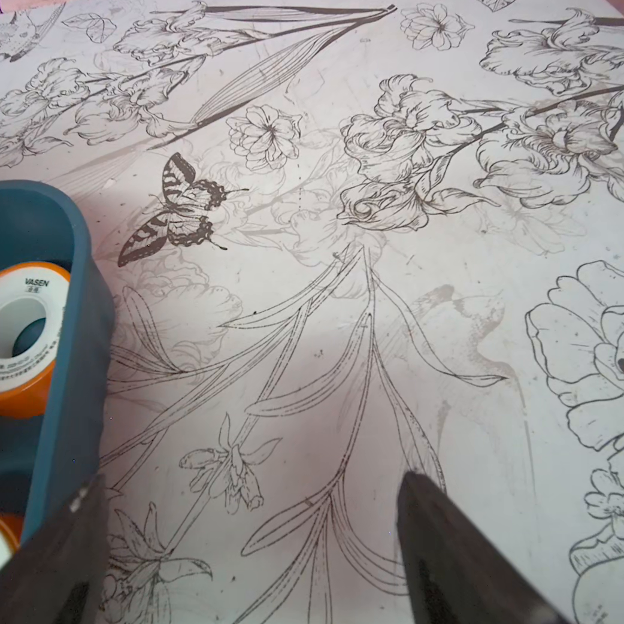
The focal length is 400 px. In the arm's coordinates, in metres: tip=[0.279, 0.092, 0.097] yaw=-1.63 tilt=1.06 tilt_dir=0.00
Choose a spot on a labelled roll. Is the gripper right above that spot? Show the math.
Labelled roll: at (5, 380)
Spot straight below the gripper: (278, 530)
Gap right in the picture ≈ -0.122 m
Gap up in the picture ≈ 0.053 m
Picture right, in the arm's axes = (cos(yaw), sin(yaw)) = (cos(-1.63), sin(-1.63)) = (-0.059, -0.998)
Picture up, in the arm's axes = (-sin(yaw), cos(yaw)) = (0.998, -0.059)
Move = gap right * picture right + gap up * picture up = -0.122 * (-0.059, -0.998) + 0.053 * (0.998, -0.059) = (0.060, 0.119) m
Target = tip + move = (0.279, 0.092) + (0.060, 0.119) = (0.339, 0.211) m
Length of the move = sqrt(0.060^2 + 0.119^2) = 0.133 m
Lined up (within 0.02 m)? 0.133 >= 0.02, so no
